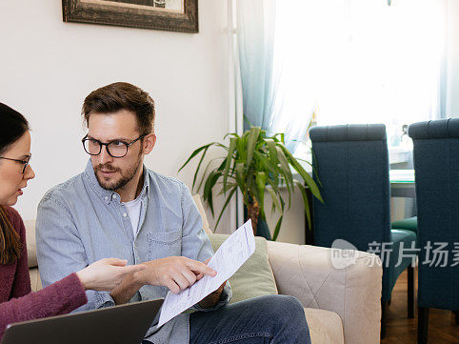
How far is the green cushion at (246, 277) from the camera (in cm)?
229.9
